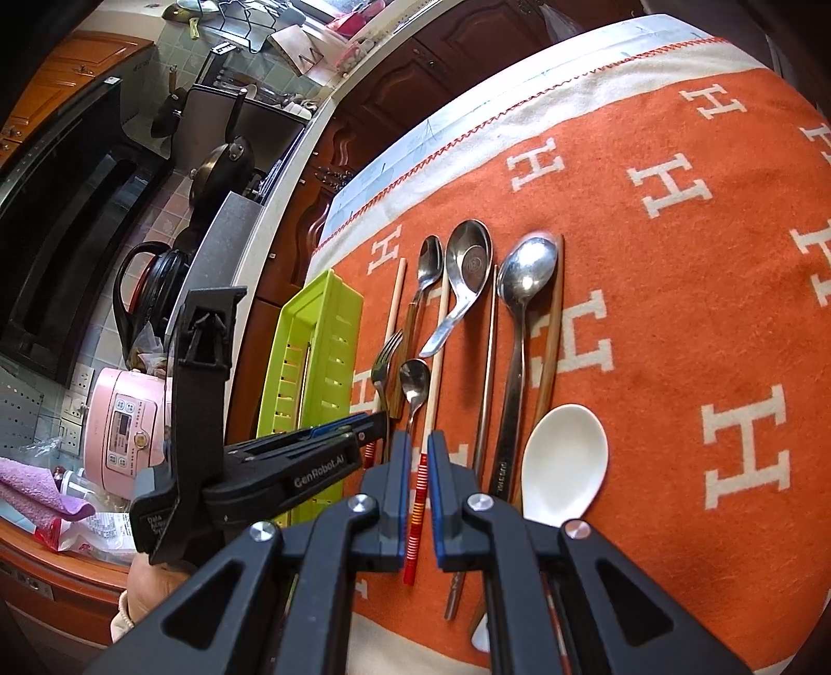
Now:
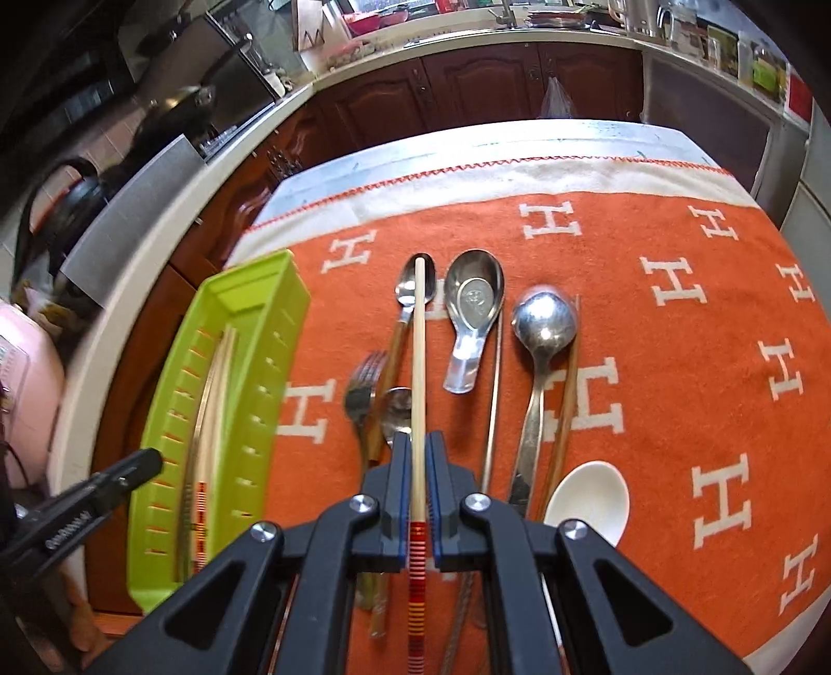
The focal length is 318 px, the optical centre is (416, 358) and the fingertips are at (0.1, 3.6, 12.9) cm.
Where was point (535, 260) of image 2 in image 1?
[523, 211]
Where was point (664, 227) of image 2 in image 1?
[654, 126]
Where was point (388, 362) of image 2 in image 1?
[403, 339]
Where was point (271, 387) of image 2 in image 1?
[339, 378]
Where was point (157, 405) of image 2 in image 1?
[262, 412]
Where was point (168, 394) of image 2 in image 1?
[270, 401]
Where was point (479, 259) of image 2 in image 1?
[466, 229]
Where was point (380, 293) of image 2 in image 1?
[408, 281]
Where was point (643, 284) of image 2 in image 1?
[632, 199]
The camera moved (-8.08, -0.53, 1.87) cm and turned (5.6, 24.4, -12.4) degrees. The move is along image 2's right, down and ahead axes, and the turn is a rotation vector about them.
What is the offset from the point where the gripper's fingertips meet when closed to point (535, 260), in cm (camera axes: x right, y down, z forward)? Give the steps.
Match in image 1: (523, 211)
Lens distortion: noticeable, but triangulation still works here
With the camera's turn undone = (523, 211) rotated by (-5.6, -24.4, 12.4) degrees = (406, 265)
Parallax in x = 406 - 535 = -129 px
Pixels from centre = 406 - 416 = -10 px
Depth = (focal length * move right - pixels from centre * move ahead) / parallax = (318 * (-8.08) - (-10) * 1.87) / (-129) = (-2569.44 - (-18.7)) / (-129) = -2550.74 / (-129) = 19.8 cm
Right of the camera: about 8.0 cm
Down from the camera: about -6.6 cm
Offset = (right, down, depth) - fingertips = (8.0, -6.6, 19.8) - (0.1, 3.6, 12.9) = (7.9, -10.2, 6.9) cm
Between the fingers? no
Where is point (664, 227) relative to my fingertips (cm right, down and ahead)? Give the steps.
Match in image 1: (654, 126)
Lens distortion: noticeable, but triangulation still works here
With the camera's turn undone = (654, 126) rotated by (-5.6, -24.4, 12.4) degrees = (509, 239)
Parallax in x = 509 - 664 = -155 px
Pixels from centre = 509 - 416 = 93 px
Depth = (focal length * move right - pixels from centre * move ahead) / parallax = (318 * (-8.08) - 93 * 1.87) / (-155) = (-2569.44 - 173.91) / (-155) = -2743.35 / (-155) = 17.7 cm
Right of the camera: about 19.4 cm
Down from the camera: about -10.2 cm
Offset = (right, down, depth) - fingertips = (19.4, -10.2, 17.7) - (0.1, 3.6, 12.9) = (19.3, -13.8, 4.8) cm
Between the fingers? no
